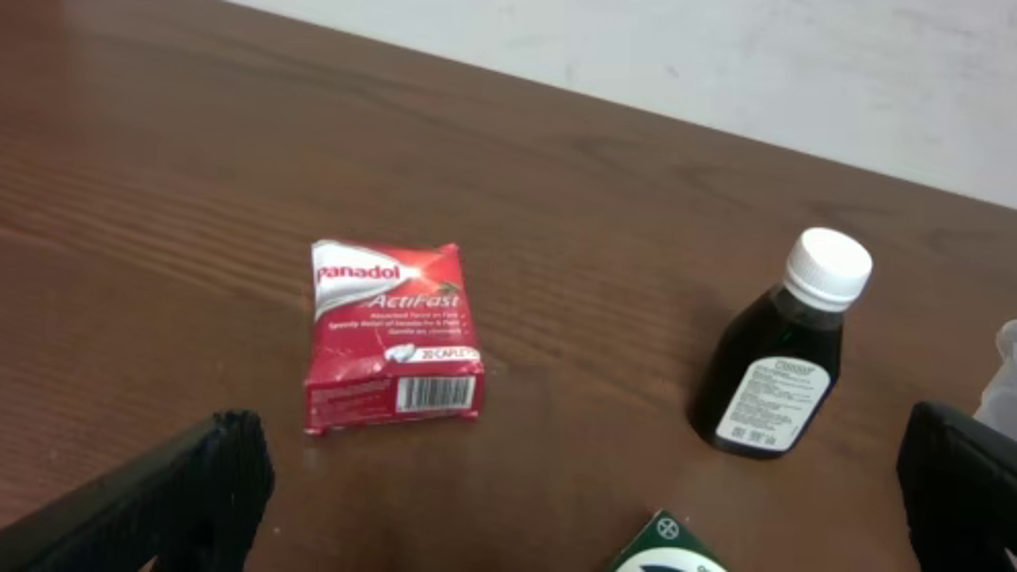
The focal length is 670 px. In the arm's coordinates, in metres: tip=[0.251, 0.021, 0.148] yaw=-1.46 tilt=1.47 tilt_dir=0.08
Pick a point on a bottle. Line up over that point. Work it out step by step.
Bottle: at (790, 345)
Where the gripper would land: below the picture
Gap right in the picture ≈ 0.116 m
Gap up in the picture ≈ 0.136 m
Picture right, in the arm's axes = (cos(yaw), sin(yaw)) = (cos(-1.46), sin(-1.46)) = (0.111, -0.994)
Picture up, in the arm's axes = (-sin(yaw), cos(yaw)) = (0.994, 0.111)
Move = gap right · picture right + gap up · picture up = 0.116 · (0.111, -0.994) + 0.136 · (0.994, 0.111) = (0.148, -0.100) m
New position = tip + move = (0.251, 0.021) + (0.148, -0.100) = (0.399, -0.079) m
Distance to move = √(0.148² + (-0.100)²) = 0.179 m
Lined up already (within 0.02 m)? 0.179 ≥ 0.02, so no
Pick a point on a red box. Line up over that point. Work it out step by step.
Red box: at (394, 337)
Where the gripper would land: below the picture
Gap right in the picture ≈ -0.042 m
Gap up in the picture ≈ 0.139 m
Picture right, in the arm's axes = (cos(yaw), sin(yaw)) = (cos(-1.46), sin(-1.46)) = (0.111, -0.994)
Picture up, in the arm's axes = (-sin(yaw), cos(yaw)) = (0.994, 0.111)
Move = gap right · picture right + gap up · picture up = -0.042 · (0.111, -0.994) + 0.139 · (0.994, 0.111) = (0.134, 0.057) m
New position = tip + move = (0.251, 0.021) + (0.134, 0.057) = (0.385, 0.078) m
Distance to move = √(0.134² + 0.057²) = 0.146 m
Lined up already (within 0.02 m)? 0.146 ≥ 0.02, so no
